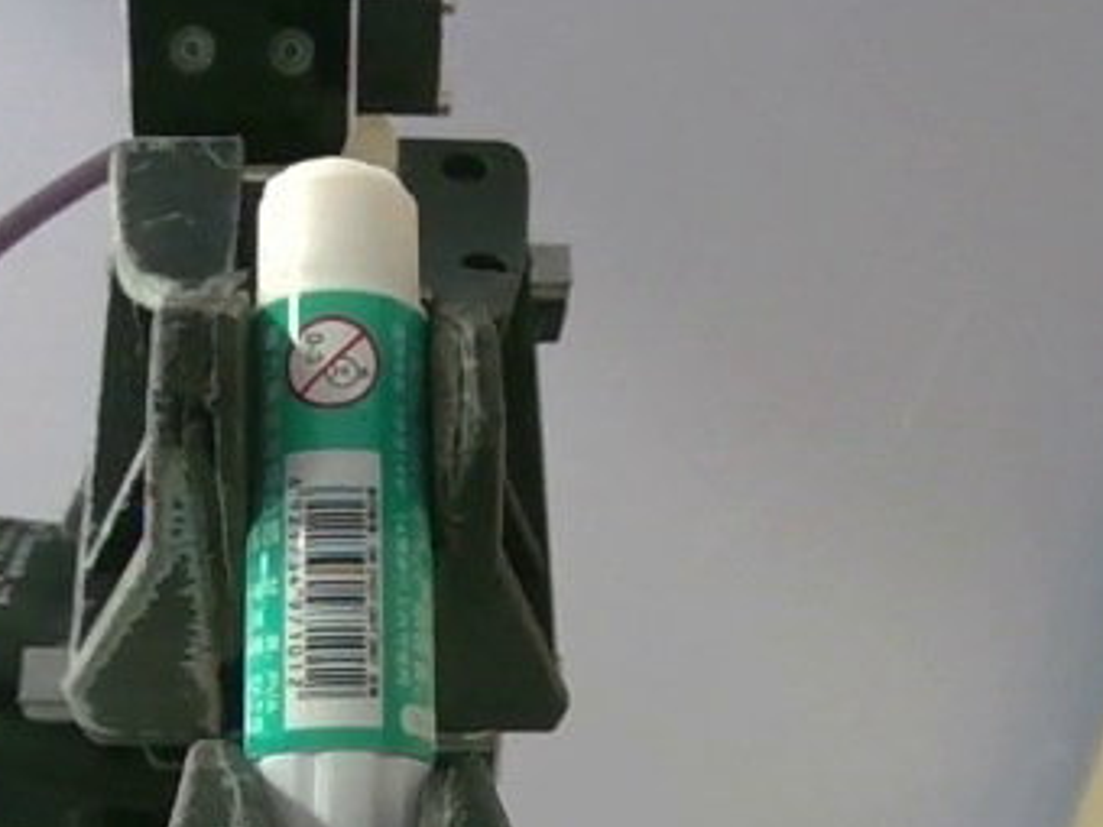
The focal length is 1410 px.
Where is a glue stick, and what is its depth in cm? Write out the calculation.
Location: (335, 546)
Endpoints: (254, 520), (426, 520)
Size in pixels = 426 − 254 = 172 px
True size ≈ 1.7 cm
Depth = focal length × true size / size in pixels = 1410 × 1.7 / 172 = 13.9 cm
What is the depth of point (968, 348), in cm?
68.3
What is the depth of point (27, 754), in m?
0.299
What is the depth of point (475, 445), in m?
0.138
